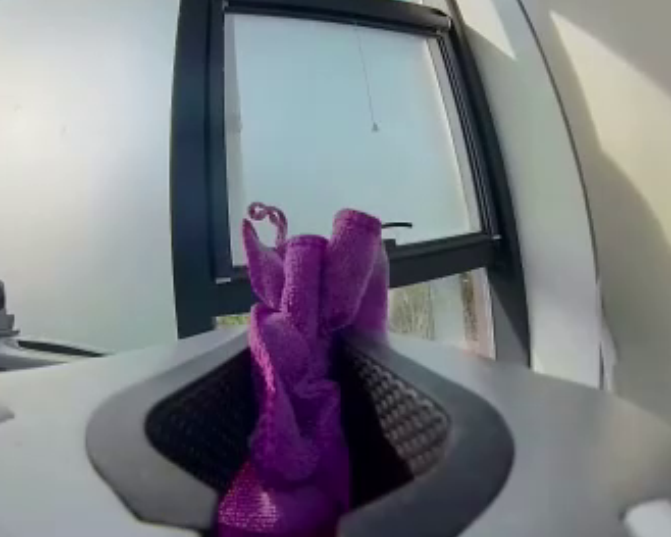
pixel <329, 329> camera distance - 108 millimetres
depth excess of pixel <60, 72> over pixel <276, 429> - 446 millimetres
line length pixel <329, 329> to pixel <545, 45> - 1025 millimetres
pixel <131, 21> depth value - 580 millimetres
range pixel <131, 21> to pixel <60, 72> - 253 millimetres
